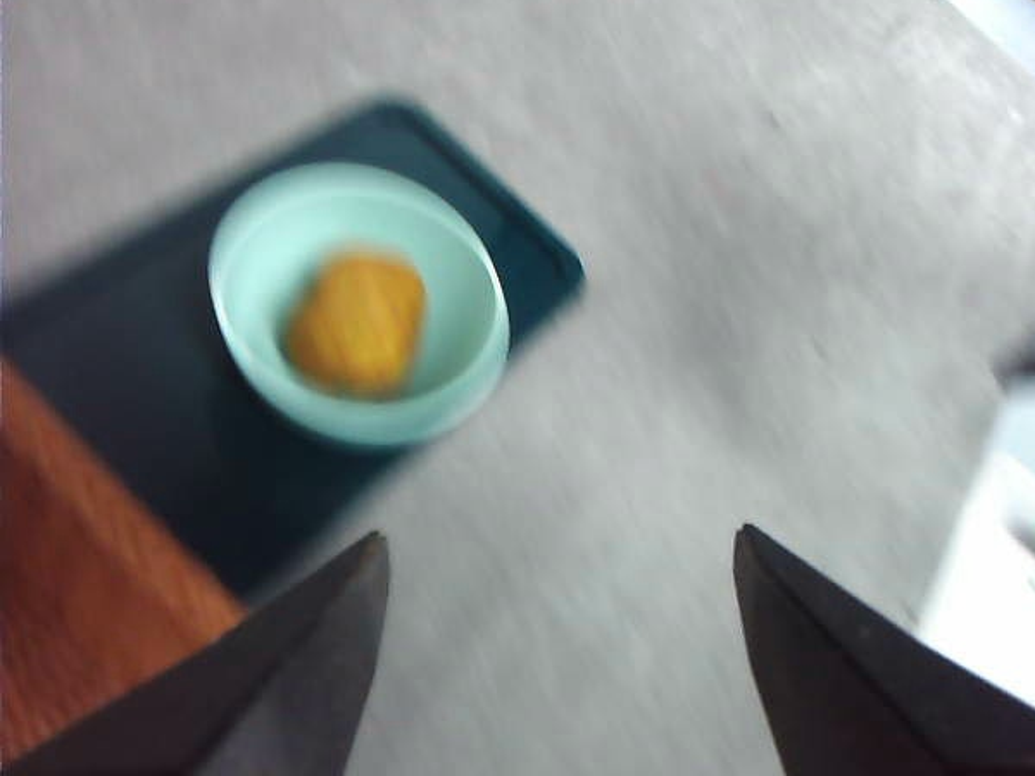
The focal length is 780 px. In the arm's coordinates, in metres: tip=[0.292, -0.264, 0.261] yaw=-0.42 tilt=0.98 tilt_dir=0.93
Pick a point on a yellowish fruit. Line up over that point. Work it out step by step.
Yellowish fruit: pixel (356, 323)
Going straight down, the gripper lands at: (393, 755)
Error right in the image ≈ -0.041 m
Error up in the image ≈ 0.163 m
Image right, in the arm's axes = (cos(yaw), sin(yaw)) = (cos(-0.42), sin(-0.42)) = (0.913, -0.408)
Image up, in the arm's axes = (-sin(yaw), cos(yaw)) = (0.408, 0.913)
Move = error right × image right + error up × image up = -0.041 × (0.913, -0.408) + 0.163 × (0.408, 0.913) = (0.029, 0.166) m
Target = tip + move = (0.292, -0.264) + (0.029, 0.166) = (0.321, -0.098) m
Distance to move = √(0.029² + 0.166²) = 0.169 m
Lined up to begin with (within 0.02 m)? 0.169 ≥ 0.02, so no
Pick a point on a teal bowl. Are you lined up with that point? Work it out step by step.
Teal bowl: pixel (261, 240)
Going straight down, the gripper lands at: (393, 755)
Error right in the image ≈ -0.088 m
Error up in the image ≈ 0.199 m
Image right, in the arm's axes = (cos(yaw), sin(yaw)) = (cos(-0.42), sin(-0.42)) = (0.913, -0.408)
Image up, in the arm's axes = (-sin(yaw), cos(yaw)) = (0.408, 0.913)
Move = error right × image right + error up × image up = -0.088 × (0.913, -0.408) + 0.199 × (0.408, 0.913) = (0.001, 0.218) m
Target = tip + move = (0.292, -0.264) + (0.001, 0.218) = (0.293, -0.046) m
Distance to move = √(0.001² + 0.218²) = 0.218 m
Lined up (within 0.02 m)? 0.218 ≥ 0.02, so no
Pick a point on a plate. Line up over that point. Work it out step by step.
Plate: pixel (104, 344)
Going straight down, the gripper lands at: (393, 755)
Error right in the image ≈ -0.143 m
Error up in the image ≈ 0.153 m
Image right, in the arm's axes = (cos(yaw), sin(yaw)) = (cos(-0.42), sin(-0.42)) = (0.913, -0.408)
Image up, in the arm's axes = (-sin(yaw), cos(yaw)) = (0.408, 0.913)
Move = error right × image right + error up × image up = -0.143 × (0.913, -0.408) + 0.153 × (0.408, 0.913) = (-0.068, 0.198) m
Target = tip + move = (0.292, -0.264) + (-0.068, 0.198) = (0.224, -0.066) m
Distance to move = √((-0.068)² + 0.198²) = 0.209 m
Lined up to begin with (within 0.02 m)? 0.209 ≥ 0.02, so no
